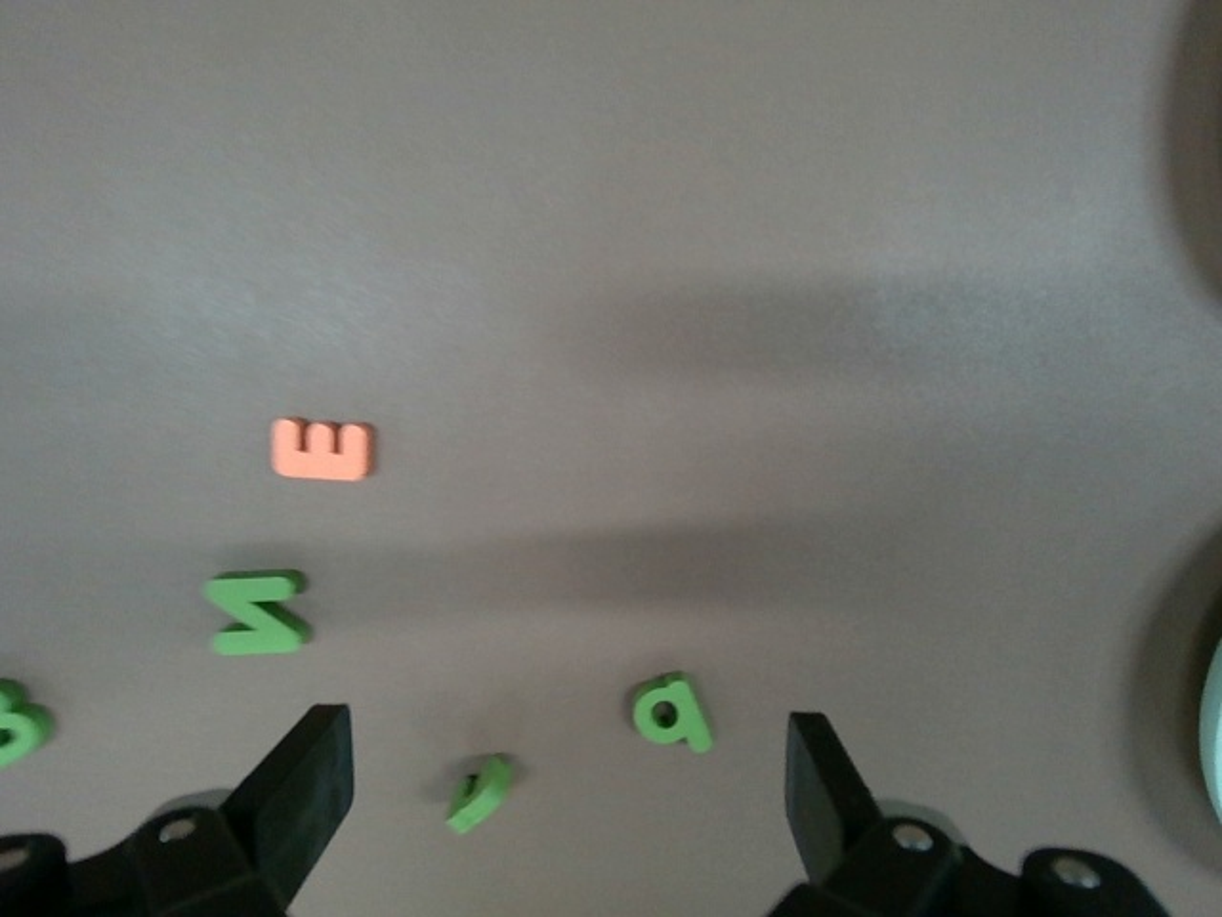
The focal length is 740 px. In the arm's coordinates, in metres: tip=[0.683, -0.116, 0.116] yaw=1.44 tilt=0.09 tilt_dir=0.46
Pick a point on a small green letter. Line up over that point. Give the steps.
Small green letter: at (669, 715)
Where the gripper would land: (574, 582)
Gap right in the picture: about 0.036 m
Gap up in the picture: about -0.057 m
Picture right, in the arm's axes = (cos(yaw), sin(yaw)) = (cos(1.44), sin(1.44)) = (0.130, 0.991)
Picture up, in the arm's axes = (-sin(yaw), cos(yaw)) = (-0.991, 0.130)
Move = gap right * picture right + gap up * picture up = 0.036 * (0.130, 0.991) + (-0.057) * (-0.991, 0.130) = (0.061, 0.028) m
New position = tip + move = (0.683, -0.116) + (0.061, 0.028) = (0.744, -0.088) m
Length of the move = sqrt(0.061^2 + 0.028^2) = 0.067 m
Lined up already (within 0.02 m)? 0.067 >= 0.02, so no
